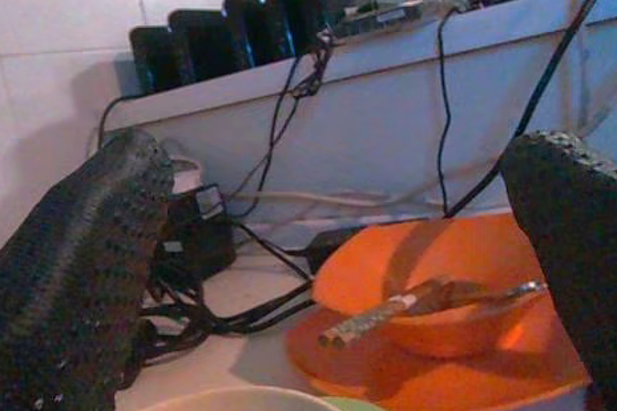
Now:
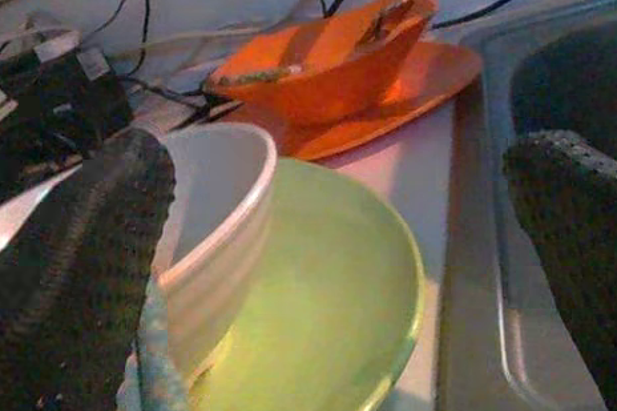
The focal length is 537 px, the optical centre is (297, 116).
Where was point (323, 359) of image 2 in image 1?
out of view
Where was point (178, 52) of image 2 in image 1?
[291, 206]
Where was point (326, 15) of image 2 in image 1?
[446, 215]
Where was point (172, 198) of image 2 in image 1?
on the gripper
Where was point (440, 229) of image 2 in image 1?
out of view
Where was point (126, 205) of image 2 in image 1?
on the gripper
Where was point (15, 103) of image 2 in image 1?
hidden
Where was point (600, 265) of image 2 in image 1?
on the gripper
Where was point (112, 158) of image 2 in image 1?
on the gripper
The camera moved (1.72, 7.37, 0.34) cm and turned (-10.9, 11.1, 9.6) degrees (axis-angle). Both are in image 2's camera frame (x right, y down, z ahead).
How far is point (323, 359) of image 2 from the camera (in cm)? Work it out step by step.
Match in image 1: out of view, so can't triangulate
Depth ≈ 18.1 cm
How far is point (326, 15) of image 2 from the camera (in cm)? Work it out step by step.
Match in image 1: (446, 215)
Lens distortion: small
Without the rotation = (446, 215) rotated by (10.9, -11.1, -9.6) degrees = (343, 94)
Parallax in y = 94 - 15 = 79 px
Pixels from centre = 94 - 116 = -22 px
Depth = (focal length × move down - pixels from centre × move ahead) / parallax = (537 × 7.37 - (-22) × 0.34) / 79 = (3957.69 - (-7.48)) / 79 = 3965.17 / 79 = 50.2 cm
